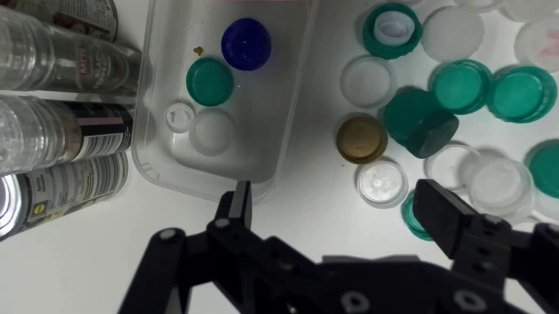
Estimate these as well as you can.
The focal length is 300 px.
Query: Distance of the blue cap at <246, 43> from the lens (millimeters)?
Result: 244 mm
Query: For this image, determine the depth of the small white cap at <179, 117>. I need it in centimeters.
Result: 26.4 cm
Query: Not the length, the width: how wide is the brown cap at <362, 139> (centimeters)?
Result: 4.0 cm
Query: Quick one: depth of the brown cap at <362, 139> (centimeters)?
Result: 24.3 cm
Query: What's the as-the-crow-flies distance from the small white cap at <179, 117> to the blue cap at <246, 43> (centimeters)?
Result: 8.6 cm
